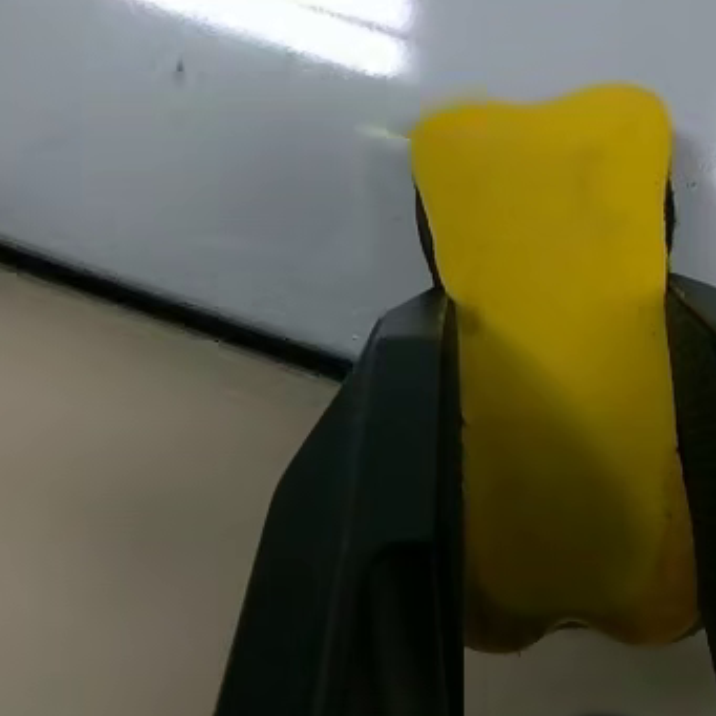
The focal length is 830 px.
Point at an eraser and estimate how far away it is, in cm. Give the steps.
Pixel: (559, 343)
Opposite edges: (538, 104), (569, 623)
Apparent size = √((569 − 538)² + (623 − 104)²) = 520 px
Physical size ≈ 6.0 cm
Distance from the camera = focal length × physical size ÷ apparent size = 830 × 6.0 ÷ 520 = 9.6 cm
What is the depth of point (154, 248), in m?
0.121
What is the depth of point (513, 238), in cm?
9.7
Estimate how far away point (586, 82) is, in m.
0.123
